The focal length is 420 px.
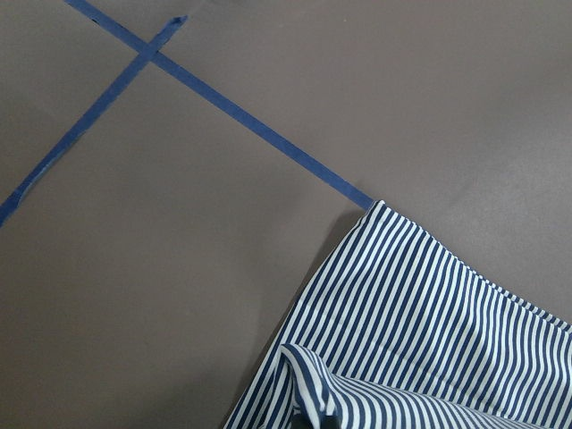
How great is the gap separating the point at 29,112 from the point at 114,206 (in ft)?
0.307

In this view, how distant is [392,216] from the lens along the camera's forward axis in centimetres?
30.6

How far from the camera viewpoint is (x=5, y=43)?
0.303m

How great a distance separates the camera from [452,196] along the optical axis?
0.315m

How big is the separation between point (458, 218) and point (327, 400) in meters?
0.186

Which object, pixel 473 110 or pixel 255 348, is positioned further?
pixel 473 110

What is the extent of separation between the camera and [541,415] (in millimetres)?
287

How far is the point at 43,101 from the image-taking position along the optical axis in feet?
0.976

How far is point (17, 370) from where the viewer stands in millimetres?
262

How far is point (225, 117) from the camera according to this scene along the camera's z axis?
1.016 feet

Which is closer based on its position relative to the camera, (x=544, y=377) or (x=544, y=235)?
(x=544, y=377)

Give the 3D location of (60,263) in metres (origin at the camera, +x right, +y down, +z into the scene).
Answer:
(-0.151, 0.031, 0.277)

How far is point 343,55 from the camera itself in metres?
0.331

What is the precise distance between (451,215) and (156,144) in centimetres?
22.4

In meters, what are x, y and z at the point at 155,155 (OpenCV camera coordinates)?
(-0.094, -0.044, 0.299)

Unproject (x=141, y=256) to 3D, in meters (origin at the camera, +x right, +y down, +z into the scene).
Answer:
(-0.099, 0.027, 0.284)

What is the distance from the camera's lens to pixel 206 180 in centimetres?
29.9

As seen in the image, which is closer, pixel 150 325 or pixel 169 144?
pixel 150 325

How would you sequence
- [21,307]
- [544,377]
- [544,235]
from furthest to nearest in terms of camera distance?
[544,235] > [544,377] > [21,307]

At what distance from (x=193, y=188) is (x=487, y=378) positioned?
245mm

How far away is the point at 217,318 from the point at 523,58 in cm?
32.4

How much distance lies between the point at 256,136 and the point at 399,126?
0.111m

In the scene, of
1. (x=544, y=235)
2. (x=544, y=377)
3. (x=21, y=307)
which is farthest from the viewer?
(x=544, y=235)
